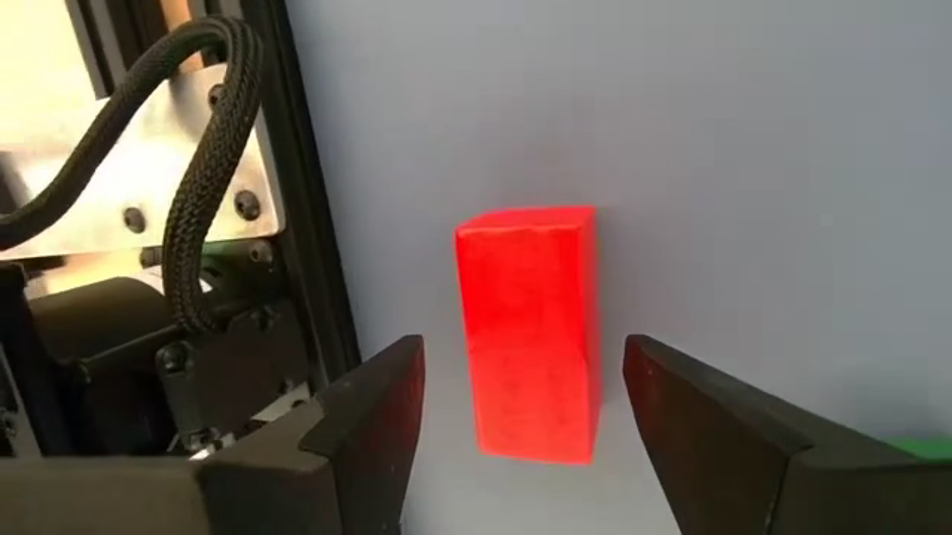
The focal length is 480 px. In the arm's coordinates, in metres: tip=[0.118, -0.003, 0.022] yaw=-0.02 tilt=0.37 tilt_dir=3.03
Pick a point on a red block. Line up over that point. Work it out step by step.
Red block: pixel (527, 245)
Where the gripper would land: (534, 340)
Gap right in the image ≈ -0.002 m
Gap up in the image ≈ 0.024 m
Image right, in the arm's axes = (cos(yaw), sin(yaw)) = (cos(-0.02), sin(-0.02)) = (1.000, -0.020)
Image up, in the arm's axes = (-sin(yaw), cos(yaw)) = (0.020, 1.000)
Move = gap right × image right + gap up × image up = -0.002 × (1.000, -0.020) + 0.024 × (0.020, 1.000) = (-0.002, 0.024) m
Target = tip + move = (0.118, -0.003) + (-0.002, 0.024) = (0.116, 0.021) m
Distance to move = √((-0.002)² + 0.024²) = 0.024 m
Already lined up (within 0.02 m)? 0.024 ≥ 0.02, so no
